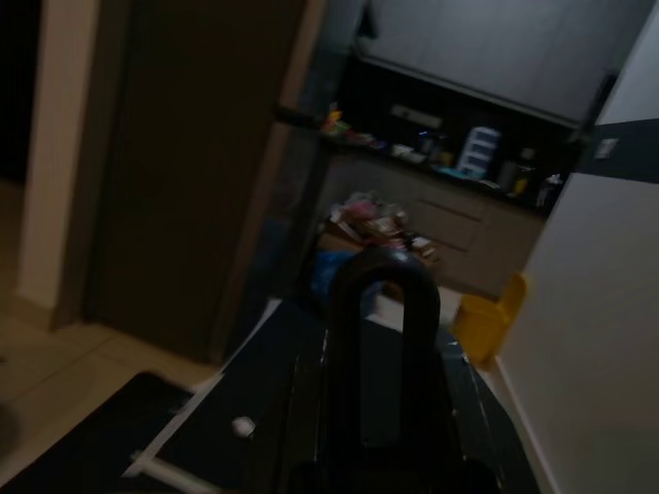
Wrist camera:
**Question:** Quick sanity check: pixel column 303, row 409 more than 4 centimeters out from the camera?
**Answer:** Yes.

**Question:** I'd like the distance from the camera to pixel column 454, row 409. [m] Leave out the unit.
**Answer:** 0.074

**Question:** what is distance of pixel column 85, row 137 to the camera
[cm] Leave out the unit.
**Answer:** 116.8

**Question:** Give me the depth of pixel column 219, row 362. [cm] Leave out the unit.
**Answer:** 136.4

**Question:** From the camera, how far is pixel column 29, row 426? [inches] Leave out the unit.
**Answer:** 38.7

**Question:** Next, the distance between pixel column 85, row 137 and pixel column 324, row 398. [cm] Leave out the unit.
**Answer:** 132.8

